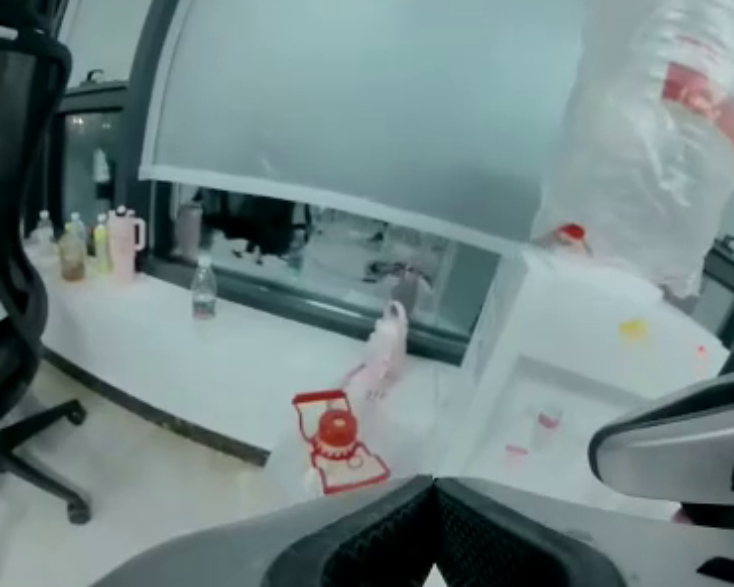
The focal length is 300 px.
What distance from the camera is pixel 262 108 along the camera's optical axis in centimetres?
89.2

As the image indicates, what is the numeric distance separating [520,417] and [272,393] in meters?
0.658

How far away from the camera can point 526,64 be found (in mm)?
685

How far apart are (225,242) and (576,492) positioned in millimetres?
1304

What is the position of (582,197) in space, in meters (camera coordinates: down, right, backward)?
(-0.127, 0.257, -0.304)

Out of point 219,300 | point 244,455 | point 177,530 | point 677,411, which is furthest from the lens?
point 219,300

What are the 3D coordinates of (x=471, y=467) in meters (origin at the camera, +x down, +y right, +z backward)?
(0.259, 0.148, -0.380)

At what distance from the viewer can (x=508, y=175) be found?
79.9cm

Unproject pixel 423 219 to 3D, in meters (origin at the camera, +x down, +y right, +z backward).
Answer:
(-0.229, 0.167, -0.896)

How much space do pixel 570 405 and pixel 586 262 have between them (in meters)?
0.186

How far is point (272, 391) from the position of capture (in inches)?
31.24

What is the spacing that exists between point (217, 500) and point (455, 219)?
3.551 ft

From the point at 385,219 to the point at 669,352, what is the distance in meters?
0.800

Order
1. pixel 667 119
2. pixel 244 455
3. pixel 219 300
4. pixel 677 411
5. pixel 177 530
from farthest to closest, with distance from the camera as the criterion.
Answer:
pixel 219 300
pixel 244 455
pixel 177 530
pixel 667 119
pixel 677 411

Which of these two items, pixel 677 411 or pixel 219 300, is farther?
pixel 219 300

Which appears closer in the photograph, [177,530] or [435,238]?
[177,530]

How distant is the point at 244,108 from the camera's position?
902 mm

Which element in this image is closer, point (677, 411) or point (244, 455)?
point (677, 411)

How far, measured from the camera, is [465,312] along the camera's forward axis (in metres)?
1.051

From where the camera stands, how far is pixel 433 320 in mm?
1088

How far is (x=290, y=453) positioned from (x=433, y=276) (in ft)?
2.491

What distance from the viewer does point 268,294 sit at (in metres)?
1.069

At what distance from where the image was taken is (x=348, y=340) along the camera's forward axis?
98.6 cm
